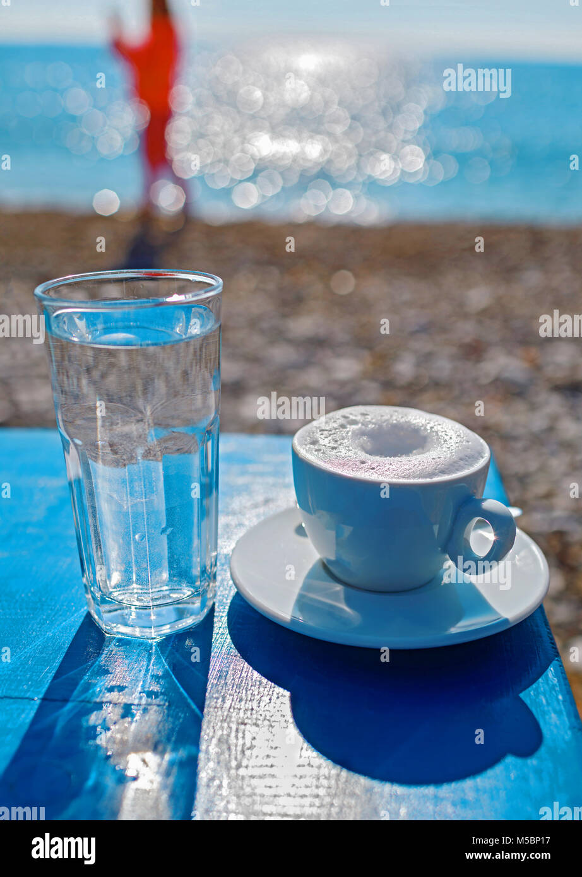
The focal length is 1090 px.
If I'm looking through this camera, how far away is the glass rim?

~48.3 centimetres

the white coffee cup how wide

~9.1 centimetres

How wide do my fingers need to spread to hold the clear glass of water at (139,440)?

~6.5 centimetres

What is the longest measurement of the clear glass of water at (139,440)?

~15.6 centimetres

What is the maximum extent of the white saucer?

~13.1 centimetres

Longest side of the glass rim — how long?

~7.8 centimetres

